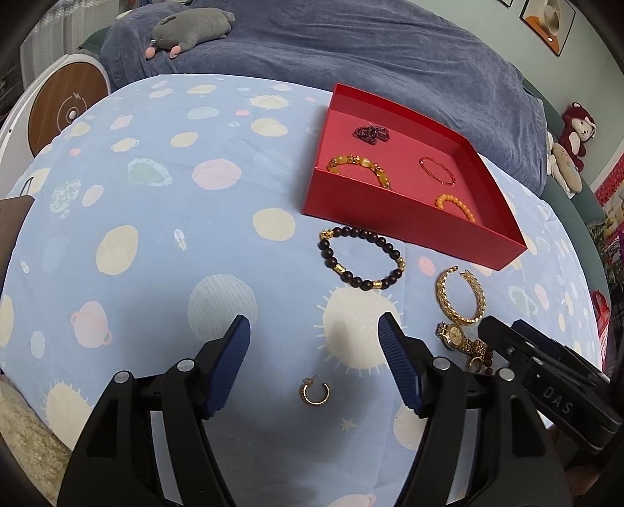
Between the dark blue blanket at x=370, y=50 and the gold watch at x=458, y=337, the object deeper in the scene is the dark blue blanket.
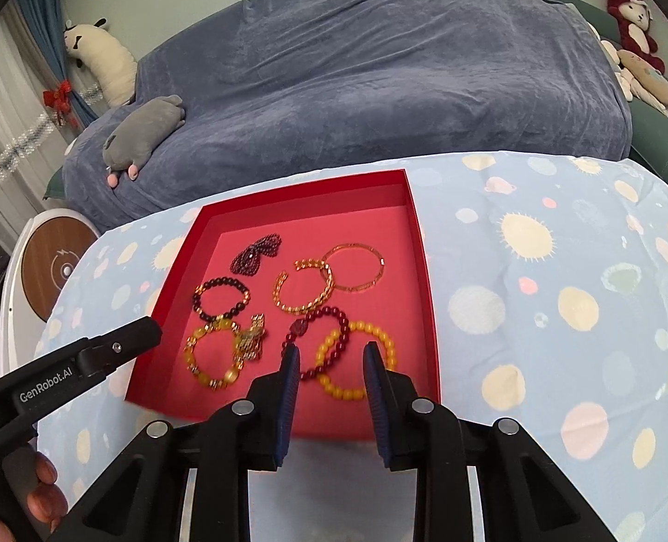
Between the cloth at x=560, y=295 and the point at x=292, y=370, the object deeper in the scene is the cloth at x=560, y=295.
